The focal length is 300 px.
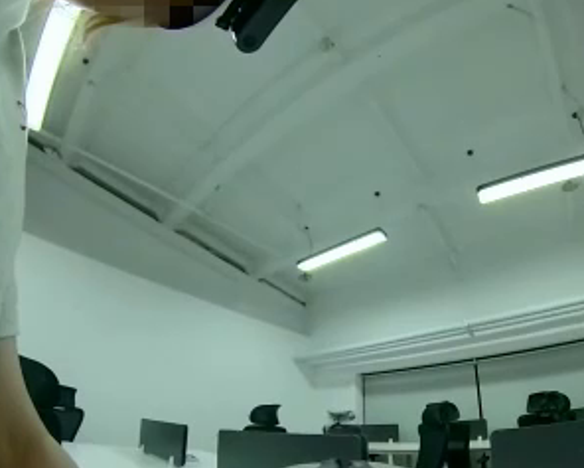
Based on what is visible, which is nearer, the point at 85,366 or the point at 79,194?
the point at 85,366

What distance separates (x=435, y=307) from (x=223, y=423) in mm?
3123

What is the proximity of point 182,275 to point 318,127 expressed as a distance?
95.26 inches

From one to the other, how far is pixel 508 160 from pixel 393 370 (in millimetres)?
3075

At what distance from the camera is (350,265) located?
4392 mm

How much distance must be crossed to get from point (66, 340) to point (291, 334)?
10.227 ft

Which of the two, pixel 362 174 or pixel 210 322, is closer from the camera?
pixel 362 174

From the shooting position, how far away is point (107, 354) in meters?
2.730

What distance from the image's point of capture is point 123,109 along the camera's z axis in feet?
9.144

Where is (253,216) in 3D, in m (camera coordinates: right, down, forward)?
(-0.486, -0.229, 3.875)

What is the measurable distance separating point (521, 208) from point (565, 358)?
1.861 metres

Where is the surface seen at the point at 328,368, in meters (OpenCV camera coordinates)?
(0.539, 2.086, 4.310)

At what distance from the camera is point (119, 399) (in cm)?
257.9

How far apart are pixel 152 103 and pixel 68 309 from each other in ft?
6.943

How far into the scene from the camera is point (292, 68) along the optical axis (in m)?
2.382

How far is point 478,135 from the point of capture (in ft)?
8.221

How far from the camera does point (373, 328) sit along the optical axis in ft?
13.288

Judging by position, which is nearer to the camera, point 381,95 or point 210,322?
point 381,95

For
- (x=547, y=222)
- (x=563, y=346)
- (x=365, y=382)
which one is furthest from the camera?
(x=365, y=382)

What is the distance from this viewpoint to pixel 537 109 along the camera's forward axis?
2132 millimetres

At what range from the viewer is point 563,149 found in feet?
7.500

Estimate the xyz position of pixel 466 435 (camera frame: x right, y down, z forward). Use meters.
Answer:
(1.555, 1.764, 1.970)

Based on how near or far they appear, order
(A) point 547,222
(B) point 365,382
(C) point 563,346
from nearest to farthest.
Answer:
(C) point 563,346
(A) point 547,222
(B) point 365,382
